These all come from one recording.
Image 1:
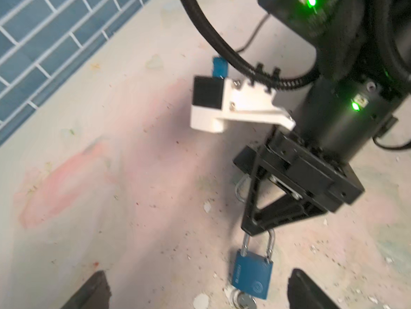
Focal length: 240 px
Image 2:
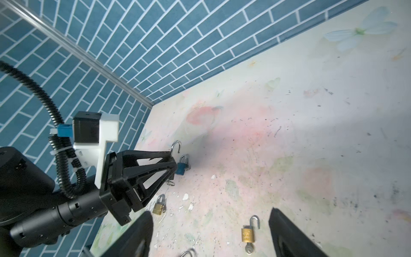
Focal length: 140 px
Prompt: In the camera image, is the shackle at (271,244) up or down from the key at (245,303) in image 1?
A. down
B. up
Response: B

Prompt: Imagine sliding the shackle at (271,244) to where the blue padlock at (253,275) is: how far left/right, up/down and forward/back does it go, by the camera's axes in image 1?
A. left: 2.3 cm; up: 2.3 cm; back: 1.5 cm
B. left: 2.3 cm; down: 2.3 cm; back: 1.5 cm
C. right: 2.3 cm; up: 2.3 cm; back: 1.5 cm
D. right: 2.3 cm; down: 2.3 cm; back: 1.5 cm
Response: B

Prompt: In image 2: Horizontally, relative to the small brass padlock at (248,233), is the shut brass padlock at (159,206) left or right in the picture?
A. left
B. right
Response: A

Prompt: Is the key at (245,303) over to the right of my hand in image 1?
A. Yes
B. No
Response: A

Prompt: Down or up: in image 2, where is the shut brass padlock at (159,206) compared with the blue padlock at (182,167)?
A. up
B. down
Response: B

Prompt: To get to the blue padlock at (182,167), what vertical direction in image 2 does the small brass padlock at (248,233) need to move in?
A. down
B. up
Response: B

